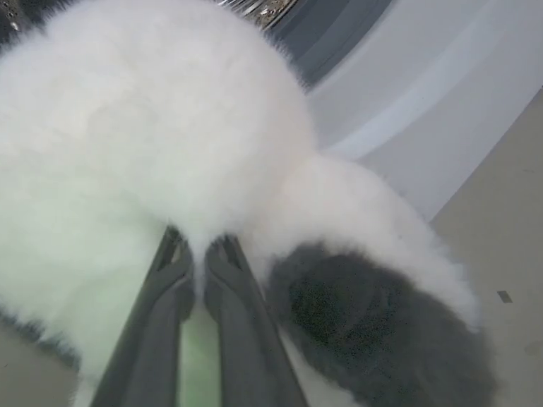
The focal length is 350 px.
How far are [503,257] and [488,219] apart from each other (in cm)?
8.3

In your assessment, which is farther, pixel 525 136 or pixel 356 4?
pixel 525 136

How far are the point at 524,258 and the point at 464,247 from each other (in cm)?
10.3

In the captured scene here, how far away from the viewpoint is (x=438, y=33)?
25.5 cm

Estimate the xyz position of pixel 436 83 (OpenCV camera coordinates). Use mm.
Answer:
(122, -91, 282)

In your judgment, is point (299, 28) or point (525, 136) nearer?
point (299, 28)

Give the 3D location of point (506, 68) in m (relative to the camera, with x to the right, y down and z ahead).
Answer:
(0.167, -0.098, 0.274)

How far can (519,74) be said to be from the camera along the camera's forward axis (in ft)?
0.913

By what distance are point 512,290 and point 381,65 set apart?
1.728 ft

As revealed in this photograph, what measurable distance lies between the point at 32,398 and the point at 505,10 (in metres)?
0.620

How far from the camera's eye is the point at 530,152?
866mm

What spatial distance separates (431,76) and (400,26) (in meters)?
0.054

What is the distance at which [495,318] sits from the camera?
1.926 ft

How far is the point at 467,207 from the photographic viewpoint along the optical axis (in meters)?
0.728

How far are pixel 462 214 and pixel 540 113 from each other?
1.565ft

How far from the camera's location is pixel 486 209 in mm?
733

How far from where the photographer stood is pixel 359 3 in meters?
0.237

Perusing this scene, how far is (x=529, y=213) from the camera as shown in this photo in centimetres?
74.4

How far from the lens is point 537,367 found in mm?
545

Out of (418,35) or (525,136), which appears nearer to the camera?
(418,35)

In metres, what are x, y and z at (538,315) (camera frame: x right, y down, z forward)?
(0.407, 0.173, 0.601)
